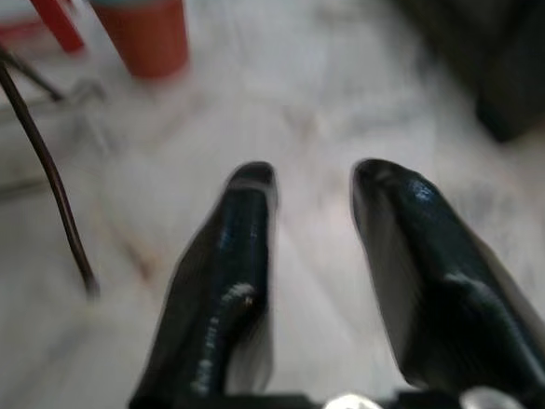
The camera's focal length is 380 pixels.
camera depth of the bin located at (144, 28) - 35.5 inches.
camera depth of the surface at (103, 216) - 34.9 inches.
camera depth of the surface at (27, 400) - 29.3 inches.
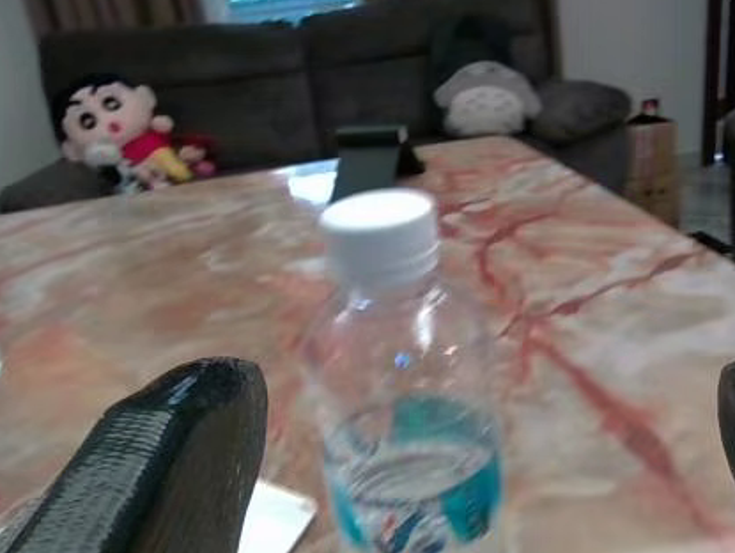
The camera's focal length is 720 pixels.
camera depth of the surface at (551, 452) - 11.6 inches.
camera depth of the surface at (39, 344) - 19.6 inches.
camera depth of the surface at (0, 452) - 14.6 inches.
